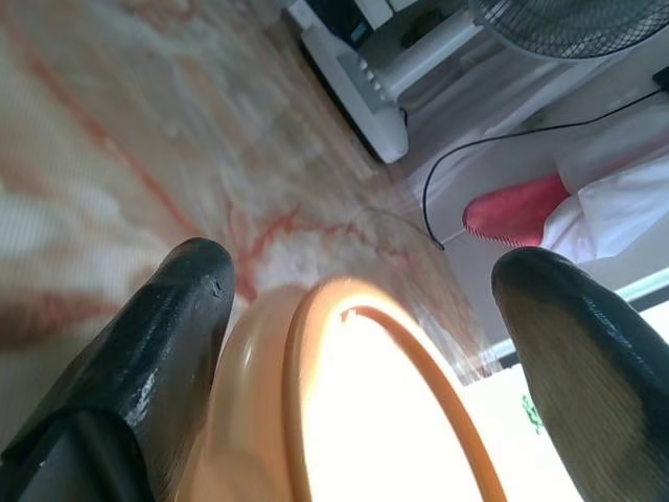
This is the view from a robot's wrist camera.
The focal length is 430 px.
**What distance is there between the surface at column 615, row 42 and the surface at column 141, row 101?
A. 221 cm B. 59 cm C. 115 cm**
B

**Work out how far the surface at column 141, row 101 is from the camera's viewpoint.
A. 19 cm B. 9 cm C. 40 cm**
A

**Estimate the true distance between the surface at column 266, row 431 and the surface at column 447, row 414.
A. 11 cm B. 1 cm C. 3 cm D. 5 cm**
A

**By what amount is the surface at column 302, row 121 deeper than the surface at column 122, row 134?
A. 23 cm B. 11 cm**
A

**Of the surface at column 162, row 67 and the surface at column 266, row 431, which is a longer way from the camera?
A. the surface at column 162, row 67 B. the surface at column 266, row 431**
A

